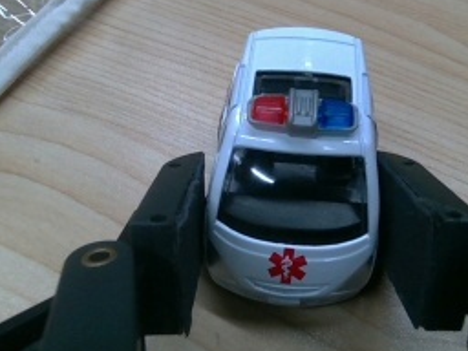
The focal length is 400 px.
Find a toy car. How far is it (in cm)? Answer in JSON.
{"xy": [291, 214], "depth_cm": 7.9}
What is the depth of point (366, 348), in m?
0.095
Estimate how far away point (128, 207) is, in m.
0.115
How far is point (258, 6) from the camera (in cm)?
15.9
